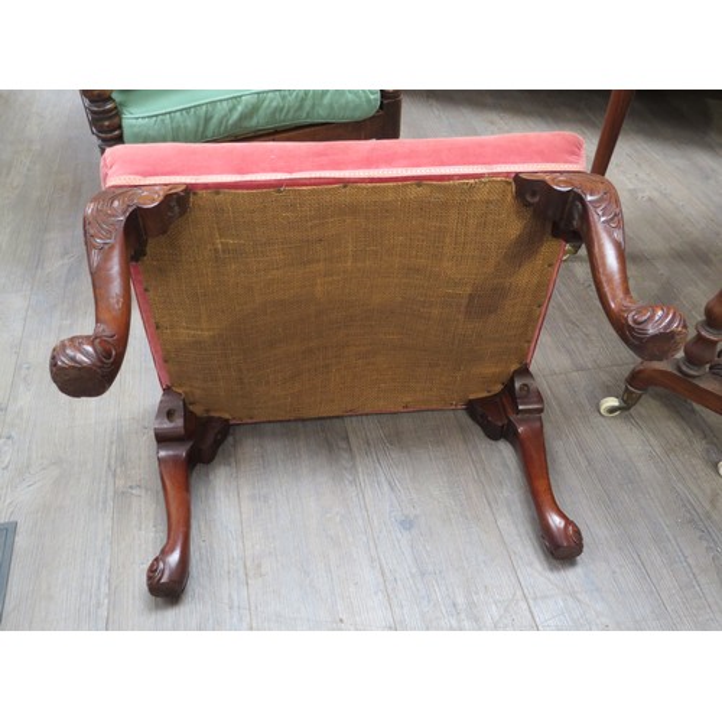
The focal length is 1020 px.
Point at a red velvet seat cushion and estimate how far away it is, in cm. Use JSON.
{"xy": [340, 159], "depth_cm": 122.6}
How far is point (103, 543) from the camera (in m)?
1.53
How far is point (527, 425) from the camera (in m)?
1.60
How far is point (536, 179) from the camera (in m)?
1.23
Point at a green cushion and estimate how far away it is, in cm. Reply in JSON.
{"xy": [234, 113], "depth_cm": 173.5}
